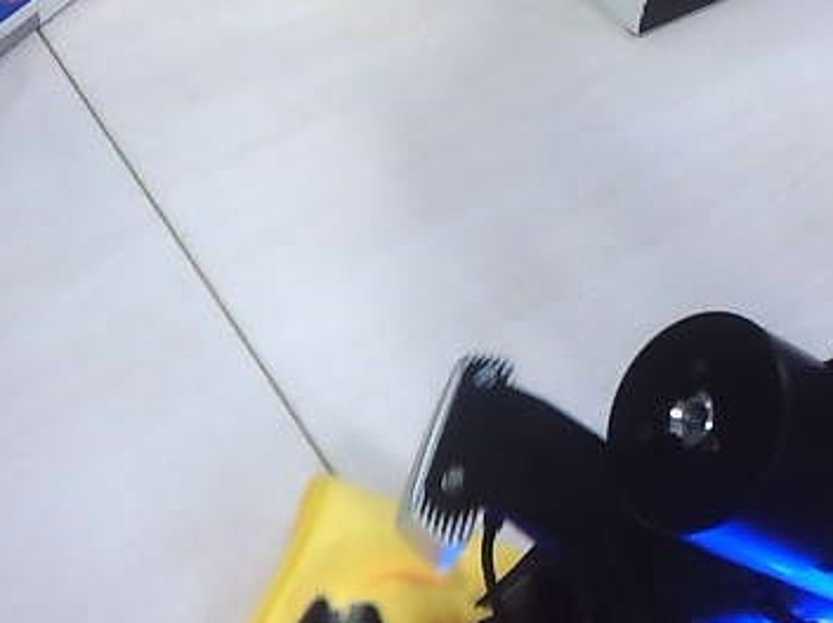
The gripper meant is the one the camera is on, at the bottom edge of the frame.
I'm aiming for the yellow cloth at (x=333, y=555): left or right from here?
left
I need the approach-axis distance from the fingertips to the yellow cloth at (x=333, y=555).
10.0 in in the pointing direction.
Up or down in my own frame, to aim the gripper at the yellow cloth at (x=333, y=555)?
You'd move down.
